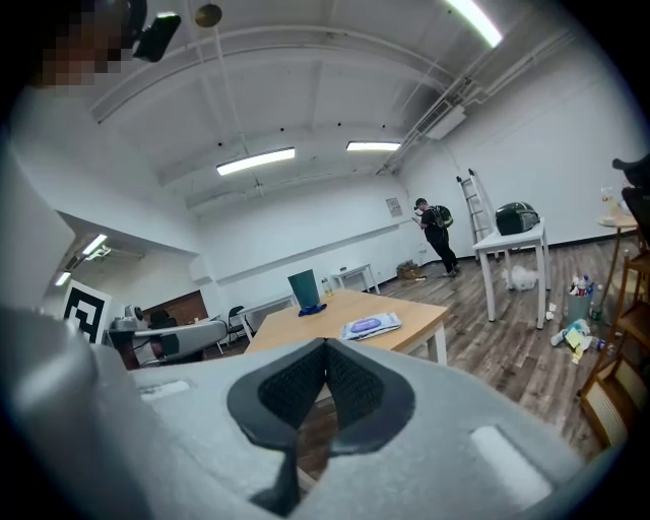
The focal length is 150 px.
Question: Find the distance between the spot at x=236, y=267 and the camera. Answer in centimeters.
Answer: 303.6 cm

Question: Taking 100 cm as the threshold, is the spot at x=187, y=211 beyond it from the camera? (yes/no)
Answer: Yes

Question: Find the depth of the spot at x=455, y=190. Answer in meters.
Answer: 2.651 m

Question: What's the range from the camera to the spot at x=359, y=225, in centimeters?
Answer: 372.6 cm

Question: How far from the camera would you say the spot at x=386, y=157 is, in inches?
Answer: 136.8 in

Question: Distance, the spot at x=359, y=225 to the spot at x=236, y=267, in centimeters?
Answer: 303.5 cm

